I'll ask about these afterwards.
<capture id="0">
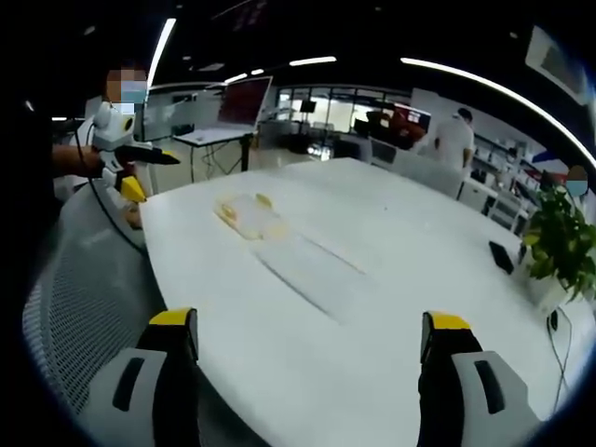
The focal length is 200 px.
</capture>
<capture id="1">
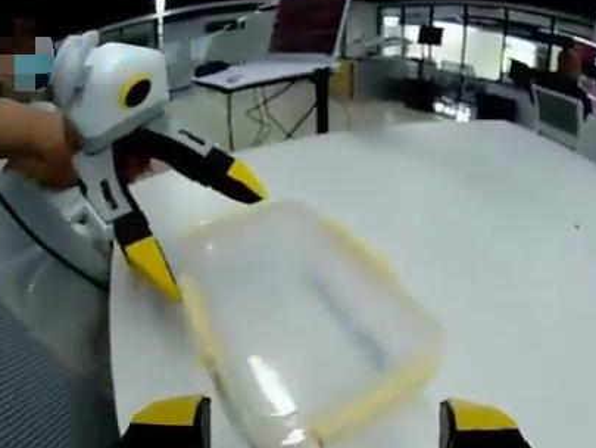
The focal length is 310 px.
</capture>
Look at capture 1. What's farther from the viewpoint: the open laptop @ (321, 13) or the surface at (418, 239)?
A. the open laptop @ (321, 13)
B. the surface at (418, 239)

A.

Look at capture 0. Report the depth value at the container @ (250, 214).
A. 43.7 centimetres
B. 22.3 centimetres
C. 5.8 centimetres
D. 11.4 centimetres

A.

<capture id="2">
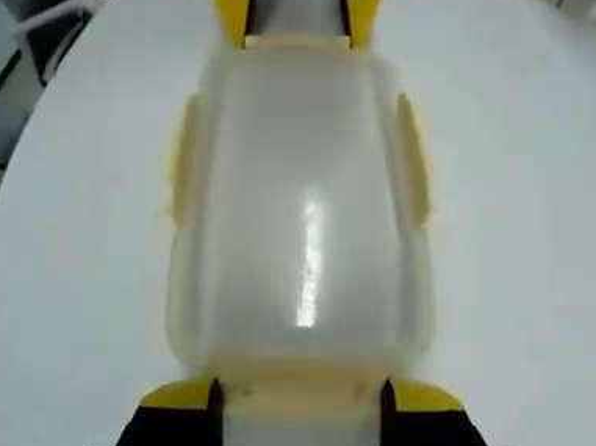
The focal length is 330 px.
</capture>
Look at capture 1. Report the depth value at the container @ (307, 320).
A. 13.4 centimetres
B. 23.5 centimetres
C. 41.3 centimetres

B.

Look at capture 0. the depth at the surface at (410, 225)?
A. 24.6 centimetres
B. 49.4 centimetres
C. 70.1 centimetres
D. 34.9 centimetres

B.

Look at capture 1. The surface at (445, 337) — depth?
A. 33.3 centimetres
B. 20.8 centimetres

B.

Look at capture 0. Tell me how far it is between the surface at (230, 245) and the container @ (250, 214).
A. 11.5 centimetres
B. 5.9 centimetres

A.

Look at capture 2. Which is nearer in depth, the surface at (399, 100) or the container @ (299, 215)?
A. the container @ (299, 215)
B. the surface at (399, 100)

A.

